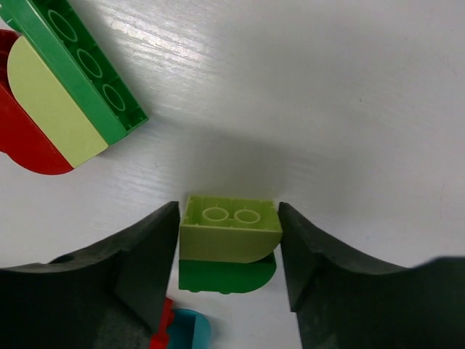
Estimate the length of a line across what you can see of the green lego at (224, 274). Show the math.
Actual span ≈ 4.5 cm
Edge pixels: (179, 278), (274, 271)
Apparent span = √((274 − 179)² + (278 − 271)²) = 95 px
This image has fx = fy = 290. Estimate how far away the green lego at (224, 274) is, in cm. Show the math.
Distance from the camera = focal length × actual span / apparent span = 290 × 4.5 / 95 = 13.7 cm
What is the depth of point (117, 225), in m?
0.16
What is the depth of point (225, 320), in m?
0.19
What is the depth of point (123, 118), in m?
0.12
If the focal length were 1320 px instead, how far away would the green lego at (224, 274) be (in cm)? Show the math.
Distance from the camera = focal length × actual span / apparent span = 1320 × 4.5 / 95 = 62.5 cm
